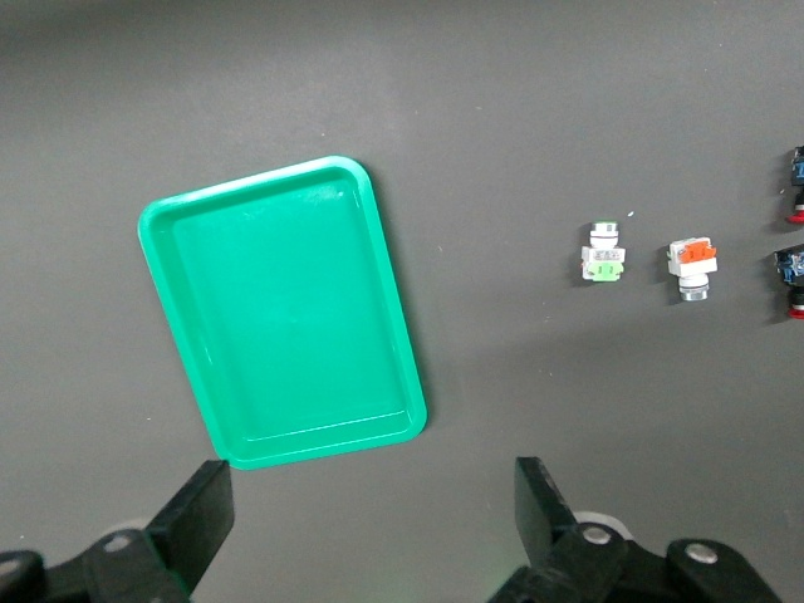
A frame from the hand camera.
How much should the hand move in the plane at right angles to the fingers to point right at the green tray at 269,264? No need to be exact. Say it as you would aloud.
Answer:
left by fifteen centimetres, up by eight centimetres
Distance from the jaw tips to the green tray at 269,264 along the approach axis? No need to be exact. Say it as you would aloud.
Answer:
forty centimetres
